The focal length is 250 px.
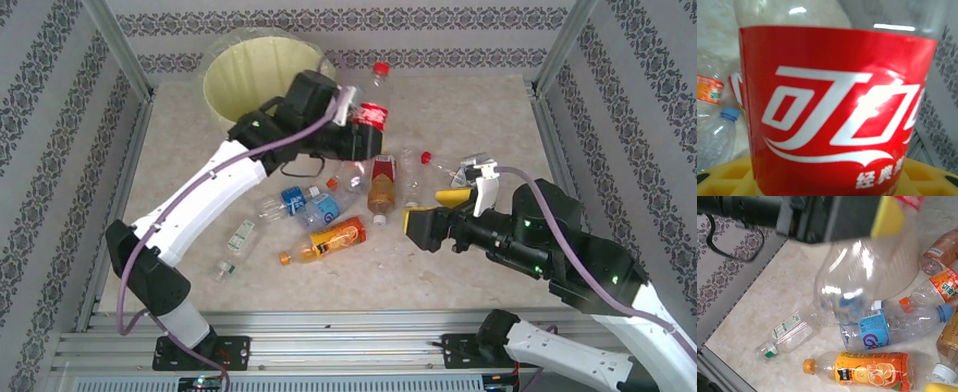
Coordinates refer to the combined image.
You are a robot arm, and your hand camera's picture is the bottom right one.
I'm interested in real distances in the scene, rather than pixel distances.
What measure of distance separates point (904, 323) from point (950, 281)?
109 mm

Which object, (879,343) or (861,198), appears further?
(879,343)

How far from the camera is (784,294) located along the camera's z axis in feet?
2.381

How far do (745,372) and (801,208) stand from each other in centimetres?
53.1

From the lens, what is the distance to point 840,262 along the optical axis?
0.245 meters

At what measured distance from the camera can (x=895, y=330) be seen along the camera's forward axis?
463mm

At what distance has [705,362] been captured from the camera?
69.8 cm

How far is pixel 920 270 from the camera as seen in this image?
1.870 ft

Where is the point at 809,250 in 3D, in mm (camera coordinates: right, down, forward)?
(-35, -82, 467)

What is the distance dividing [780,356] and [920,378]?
12.35 inches

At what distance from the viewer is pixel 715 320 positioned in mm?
825

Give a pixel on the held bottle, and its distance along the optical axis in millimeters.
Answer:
[863,275], 240 millimeters

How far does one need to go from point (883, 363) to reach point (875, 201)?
0.961 ft

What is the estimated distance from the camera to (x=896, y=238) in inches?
8.61

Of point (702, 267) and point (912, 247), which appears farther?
point (702, 267)

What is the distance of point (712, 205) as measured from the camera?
203mm

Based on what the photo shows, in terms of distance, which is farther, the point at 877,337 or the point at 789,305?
the point at 789,305

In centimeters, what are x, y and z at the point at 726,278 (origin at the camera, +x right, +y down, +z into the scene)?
(-35.0, -5.5, 82.6)
